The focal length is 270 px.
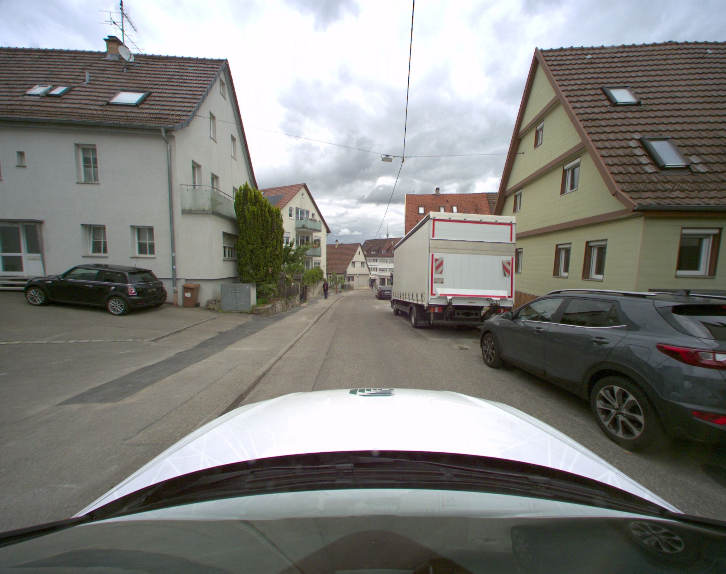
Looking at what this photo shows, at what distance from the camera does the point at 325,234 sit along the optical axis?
111 ft

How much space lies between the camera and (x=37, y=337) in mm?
6300

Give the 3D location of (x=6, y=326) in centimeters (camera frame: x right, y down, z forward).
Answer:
(-901, 102, 676)

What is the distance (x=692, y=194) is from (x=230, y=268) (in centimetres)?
1531

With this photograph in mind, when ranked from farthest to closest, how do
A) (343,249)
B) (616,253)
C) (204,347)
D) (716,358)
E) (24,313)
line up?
1. (343,249)
2. (24,313)
3. (616,253)
4. (204,347)
5. (716,358)

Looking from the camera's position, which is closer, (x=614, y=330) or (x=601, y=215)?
(x=614, y=330)

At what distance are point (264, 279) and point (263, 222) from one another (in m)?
2.52

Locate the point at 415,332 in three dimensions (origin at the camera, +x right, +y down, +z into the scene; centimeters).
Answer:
(157, 152, 895)

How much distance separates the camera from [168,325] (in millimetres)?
8023

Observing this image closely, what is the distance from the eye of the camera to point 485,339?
5.43 m

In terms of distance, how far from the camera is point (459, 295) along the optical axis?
301 inches

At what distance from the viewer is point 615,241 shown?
7266 mm

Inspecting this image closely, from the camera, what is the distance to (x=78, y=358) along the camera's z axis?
17.3 ft

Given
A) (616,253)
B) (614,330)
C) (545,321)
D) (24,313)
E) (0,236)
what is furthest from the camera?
(0,236)

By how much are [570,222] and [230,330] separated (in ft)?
37.3

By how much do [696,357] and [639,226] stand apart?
6.12 m

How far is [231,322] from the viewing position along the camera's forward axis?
29.9 ft

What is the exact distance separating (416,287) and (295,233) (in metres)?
22.8

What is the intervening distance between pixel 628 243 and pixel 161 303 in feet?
48.3

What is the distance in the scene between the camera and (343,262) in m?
58.2

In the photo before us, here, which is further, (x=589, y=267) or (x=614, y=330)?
(x=589, y=267)

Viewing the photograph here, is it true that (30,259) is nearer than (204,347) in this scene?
No

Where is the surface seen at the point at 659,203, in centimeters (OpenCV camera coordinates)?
(666, -184, 621)
